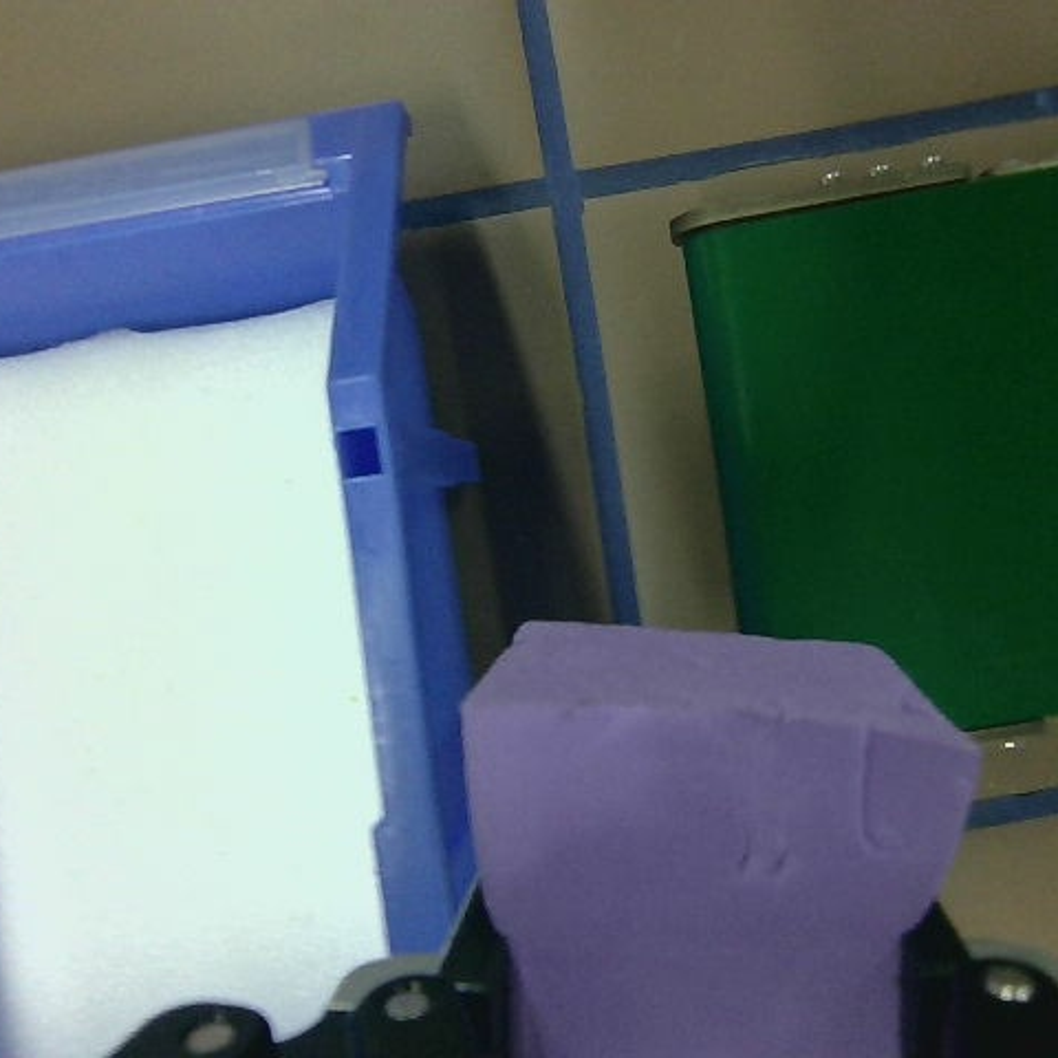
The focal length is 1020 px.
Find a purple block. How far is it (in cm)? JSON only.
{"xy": [721, 816], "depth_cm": 13.8}
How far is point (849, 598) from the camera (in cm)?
28.1
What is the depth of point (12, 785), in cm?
32.1
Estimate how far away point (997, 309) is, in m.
0.277
